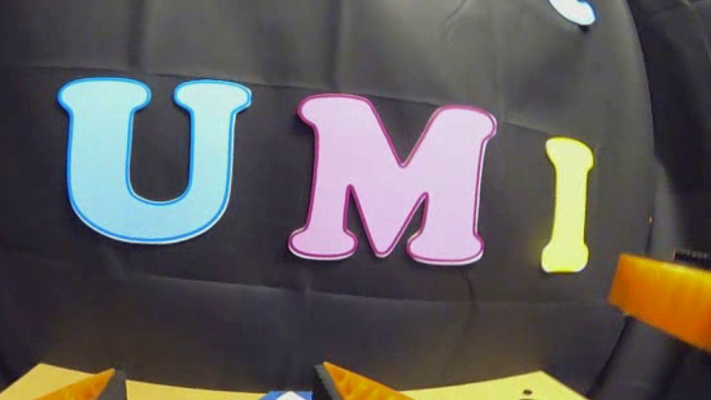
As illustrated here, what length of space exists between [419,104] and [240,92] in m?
0.39

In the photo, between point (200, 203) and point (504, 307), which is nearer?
point (200, 203)

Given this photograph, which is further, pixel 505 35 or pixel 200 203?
pixel 505 35

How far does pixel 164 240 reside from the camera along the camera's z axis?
71.7 cm

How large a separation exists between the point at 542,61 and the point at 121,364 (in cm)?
133.1

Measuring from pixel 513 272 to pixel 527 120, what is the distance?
40.9cm

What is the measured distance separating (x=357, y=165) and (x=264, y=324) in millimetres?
410

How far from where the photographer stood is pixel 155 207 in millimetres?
707

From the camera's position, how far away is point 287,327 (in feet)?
2.67

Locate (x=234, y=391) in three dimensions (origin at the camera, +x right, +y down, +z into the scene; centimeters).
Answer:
(-23.3, 48.0, 79.5)

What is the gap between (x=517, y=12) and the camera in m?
0.99

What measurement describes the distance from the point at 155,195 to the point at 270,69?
0.37 m

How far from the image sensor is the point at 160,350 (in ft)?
2.43

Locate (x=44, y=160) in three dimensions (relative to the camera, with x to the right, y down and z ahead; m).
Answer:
(-0.595, -0.090, 0.637)

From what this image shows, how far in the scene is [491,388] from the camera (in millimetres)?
933

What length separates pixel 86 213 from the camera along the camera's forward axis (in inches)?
26.04

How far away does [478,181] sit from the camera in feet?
3.02

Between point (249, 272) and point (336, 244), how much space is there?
0.605 ft

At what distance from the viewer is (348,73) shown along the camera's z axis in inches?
33.32

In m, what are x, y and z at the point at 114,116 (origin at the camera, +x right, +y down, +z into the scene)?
(-0.447, -0.186, 0.675)
